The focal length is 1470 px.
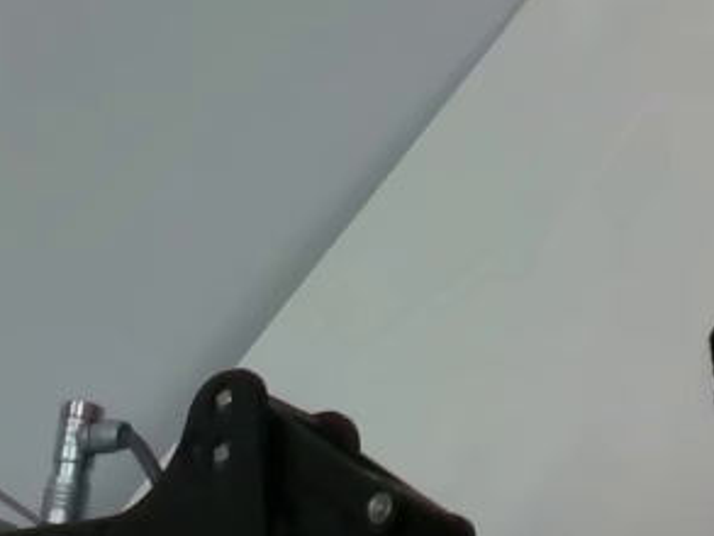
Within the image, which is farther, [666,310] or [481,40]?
[481,40]

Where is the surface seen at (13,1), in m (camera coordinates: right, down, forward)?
(-0.158, -0.123, 0.667)

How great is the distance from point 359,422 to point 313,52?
0.20m

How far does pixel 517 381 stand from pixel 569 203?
9.2cm

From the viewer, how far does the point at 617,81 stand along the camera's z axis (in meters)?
0.67

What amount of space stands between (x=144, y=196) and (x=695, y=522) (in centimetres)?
33.4

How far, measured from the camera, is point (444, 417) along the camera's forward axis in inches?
24.01

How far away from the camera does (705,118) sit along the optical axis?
0.61 m

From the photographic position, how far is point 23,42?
0.67 m

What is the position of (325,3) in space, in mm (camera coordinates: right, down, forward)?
(-16, -133, 737)

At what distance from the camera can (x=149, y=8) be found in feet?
2.29

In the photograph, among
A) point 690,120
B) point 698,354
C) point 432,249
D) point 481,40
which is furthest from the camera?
point 481,40

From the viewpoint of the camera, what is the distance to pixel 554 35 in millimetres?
737

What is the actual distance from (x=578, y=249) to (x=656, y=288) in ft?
0.18

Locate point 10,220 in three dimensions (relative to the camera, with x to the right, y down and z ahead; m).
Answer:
(-0.165, -0.022, 0.692)

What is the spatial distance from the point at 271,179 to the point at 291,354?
0.303 feet

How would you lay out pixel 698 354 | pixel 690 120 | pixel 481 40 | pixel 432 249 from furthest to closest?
pixel 481 40, pixel 432 249, pixel 690 120, pixel 698 354

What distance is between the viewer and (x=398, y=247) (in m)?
0.71

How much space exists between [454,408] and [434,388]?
20 mm

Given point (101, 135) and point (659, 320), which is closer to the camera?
point (659, 320)

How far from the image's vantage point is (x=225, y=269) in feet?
2.46

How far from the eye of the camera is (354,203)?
77.0 cm

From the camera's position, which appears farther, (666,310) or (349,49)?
(349,49)
